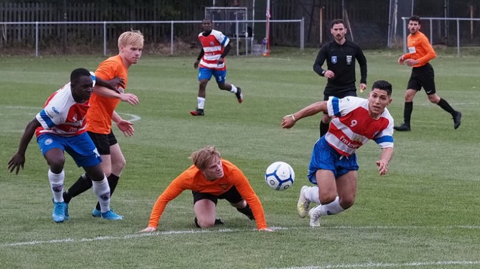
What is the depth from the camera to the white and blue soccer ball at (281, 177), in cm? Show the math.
Edge pixels: (264, 175), (294, 175)
Actual size parallel to the image plane ≈ 30.3 cm
Apparent size = 294 - 264 = 30 px
Focal length ≈ 1780 px
Depth = focal length × actual size / apparent size = 1780 × 30.3 / 30 = 1797.8 cm
